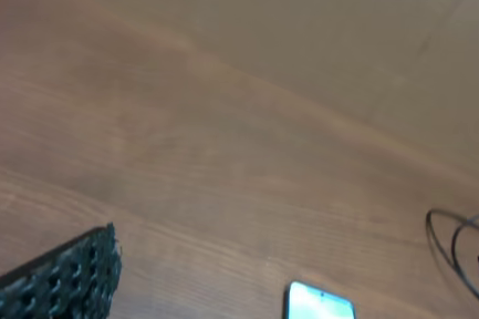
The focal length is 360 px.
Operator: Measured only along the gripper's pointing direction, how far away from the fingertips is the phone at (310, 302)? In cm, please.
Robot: ~15.9cm.
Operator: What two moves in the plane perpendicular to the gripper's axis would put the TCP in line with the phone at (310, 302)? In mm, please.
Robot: 19mm to the right and 234mm down.
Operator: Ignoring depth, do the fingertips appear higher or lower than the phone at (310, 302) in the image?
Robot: Higher.
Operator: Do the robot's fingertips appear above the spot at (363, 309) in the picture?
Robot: Yes.
